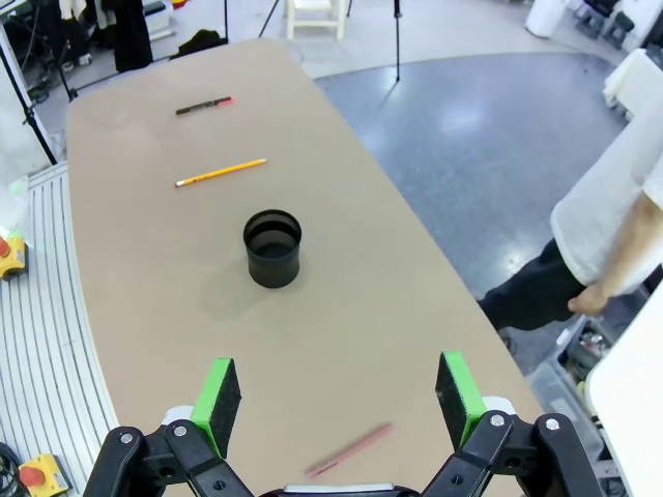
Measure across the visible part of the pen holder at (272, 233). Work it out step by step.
Real size ≈ 12.1 cm
Edge pixels: (272, 209), (272, 288)
Size in the image = 288 - 209 = 79 px
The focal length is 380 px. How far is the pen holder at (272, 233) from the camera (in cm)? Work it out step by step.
Depth = focal length * real size / size in the image = 380 * 12.1 / 79 = 58.2 cm
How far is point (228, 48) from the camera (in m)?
0.89
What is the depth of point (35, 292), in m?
0.65
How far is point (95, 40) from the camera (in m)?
2.46
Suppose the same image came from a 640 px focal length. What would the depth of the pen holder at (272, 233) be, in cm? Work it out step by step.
Depth = focal length * real size / size in the image = 640 * 12.1 / 79 = 98.0 cm
